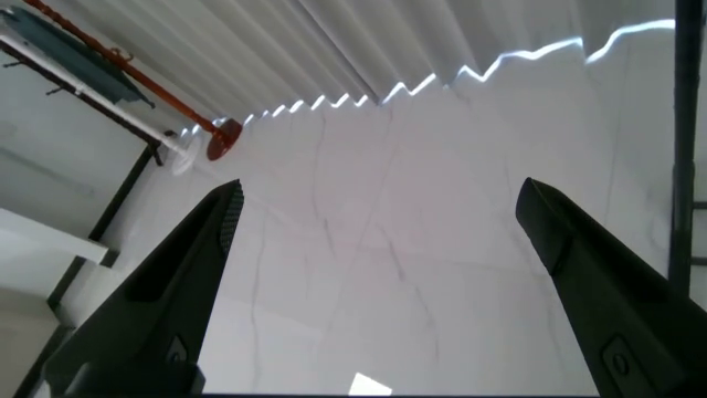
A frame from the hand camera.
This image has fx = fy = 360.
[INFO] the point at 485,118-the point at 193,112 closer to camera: point at 485,118
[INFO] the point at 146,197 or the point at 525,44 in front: point at 525,44
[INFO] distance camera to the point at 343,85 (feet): 5.9
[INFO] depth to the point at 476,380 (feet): 3.1
